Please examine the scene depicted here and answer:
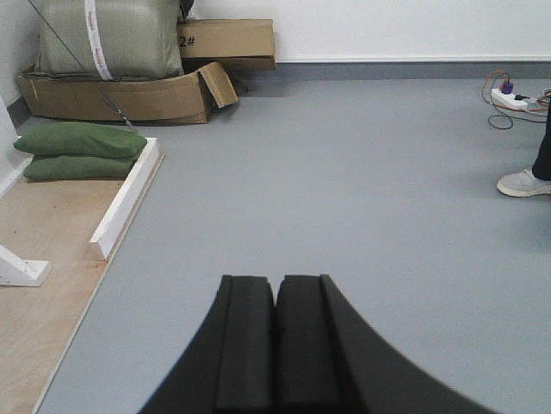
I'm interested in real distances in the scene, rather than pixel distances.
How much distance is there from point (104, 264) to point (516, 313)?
1236 millimetres

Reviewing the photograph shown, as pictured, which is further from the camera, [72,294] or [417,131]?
[417,131]

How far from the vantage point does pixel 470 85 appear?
2.46 m

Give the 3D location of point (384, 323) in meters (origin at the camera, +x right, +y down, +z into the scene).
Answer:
(0.302, 0.360, 1.177)

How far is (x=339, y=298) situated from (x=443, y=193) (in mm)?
1655

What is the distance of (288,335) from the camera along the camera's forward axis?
109 millimetres

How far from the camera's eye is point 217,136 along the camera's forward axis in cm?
206.0

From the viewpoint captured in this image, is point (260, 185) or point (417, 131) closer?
point (260, 185)

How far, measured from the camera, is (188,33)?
2210 mm

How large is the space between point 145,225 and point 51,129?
0.59m

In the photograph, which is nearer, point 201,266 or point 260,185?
point 201,266

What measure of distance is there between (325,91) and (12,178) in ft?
5.31

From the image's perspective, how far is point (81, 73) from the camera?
77.30 inches

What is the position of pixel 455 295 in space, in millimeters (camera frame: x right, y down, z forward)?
(529, 299, 1251)

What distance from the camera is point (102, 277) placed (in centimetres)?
133.2

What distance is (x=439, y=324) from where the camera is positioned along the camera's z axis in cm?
117.1

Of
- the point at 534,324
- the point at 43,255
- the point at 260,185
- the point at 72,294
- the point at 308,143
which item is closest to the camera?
the point at 534,324

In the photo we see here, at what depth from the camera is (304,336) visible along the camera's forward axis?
0.357ft

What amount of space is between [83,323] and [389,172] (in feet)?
4.10

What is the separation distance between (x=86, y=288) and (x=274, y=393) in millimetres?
1349

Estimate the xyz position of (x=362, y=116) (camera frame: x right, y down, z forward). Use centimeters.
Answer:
(44.7, -38.9, 218.4)

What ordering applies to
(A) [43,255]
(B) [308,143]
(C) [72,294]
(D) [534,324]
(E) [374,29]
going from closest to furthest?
1. (D) [534,324]
2. (C) [72,294]
3. (A) [43,255]
4. (B) [308,143]
5. (E) [374,29]

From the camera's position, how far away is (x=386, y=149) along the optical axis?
1924 millimetres
